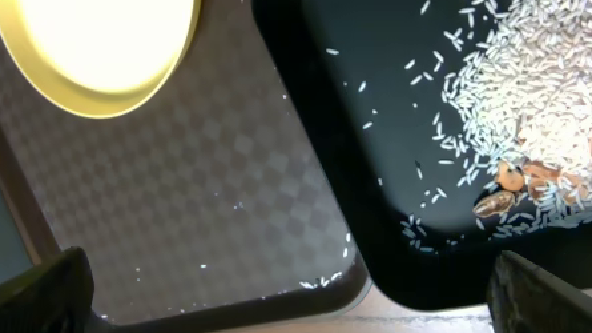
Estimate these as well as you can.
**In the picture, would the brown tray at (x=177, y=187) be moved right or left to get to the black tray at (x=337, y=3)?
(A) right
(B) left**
A

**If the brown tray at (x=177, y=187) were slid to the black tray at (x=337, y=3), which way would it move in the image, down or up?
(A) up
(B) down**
A

